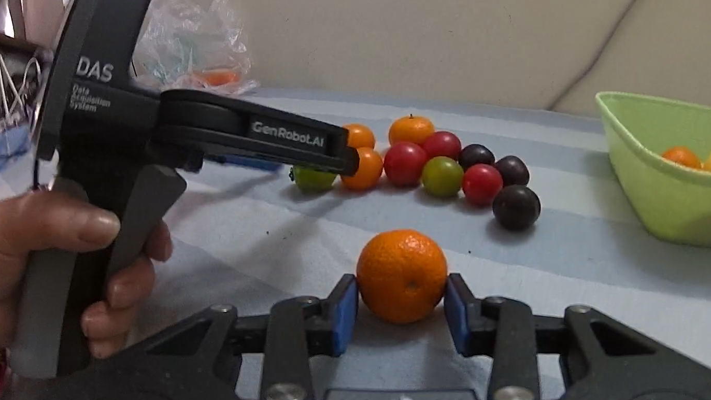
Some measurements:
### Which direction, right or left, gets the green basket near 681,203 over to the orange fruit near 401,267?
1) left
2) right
1) left

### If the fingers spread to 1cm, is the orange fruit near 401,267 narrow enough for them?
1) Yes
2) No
2) No

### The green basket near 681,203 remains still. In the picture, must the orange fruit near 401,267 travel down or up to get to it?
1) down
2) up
2) up

